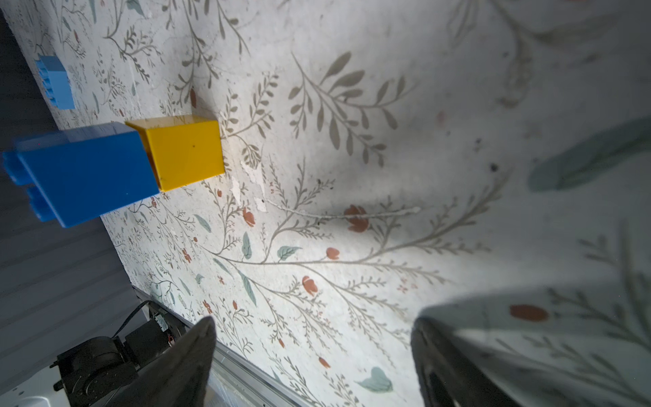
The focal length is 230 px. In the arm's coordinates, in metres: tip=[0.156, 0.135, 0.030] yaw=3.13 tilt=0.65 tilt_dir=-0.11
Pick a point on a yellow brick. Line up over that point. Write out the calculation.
Yellow brick: at (181, 141)
Going straight down, the gripper lands at: (349, 289)
Error right in the image ≈ -0.097 m
Error up in the image ≈ 0.061 m
Image right, in the arm's axes = (cos(yaw), sin(yaw)) = (cos(3.13), sin(3.13)) = (-1.000, 0.012)
Image up, in the arm's axes = (-sin(yaw), cos(yaw)) = (-0.012, -1.000)
Move = error right × image right + error up × image up = -0.097 × (-1.000, 0.012) + 0.061 × (-0.012, -1.000) = (0.096, -0.062) m
New position = tip + move = (0.156, 0.135) + (0.096, -0.062) = (0.252, 0.073) m
Distance to move = √(0.096² + (-0.062)²) = 0.114 m
Lined up to begin with (within 0.02 m)? 0.114 ≥ 0.02, so no
